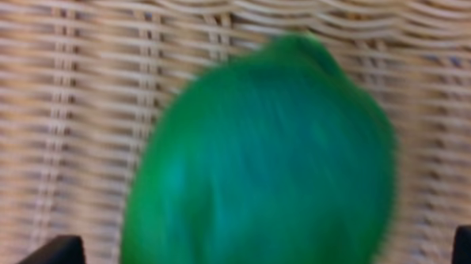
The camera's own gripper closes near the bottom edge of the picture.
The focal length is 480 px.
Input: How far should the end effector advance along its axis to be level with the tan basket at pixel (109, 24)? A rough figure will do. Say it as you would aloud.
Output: seven centimetres
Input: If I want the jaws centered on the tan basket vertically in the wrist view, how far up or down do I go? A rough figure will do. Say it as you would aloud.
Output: up five centimetres
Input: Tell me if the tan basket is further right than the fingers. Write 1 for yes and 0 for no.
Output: 0
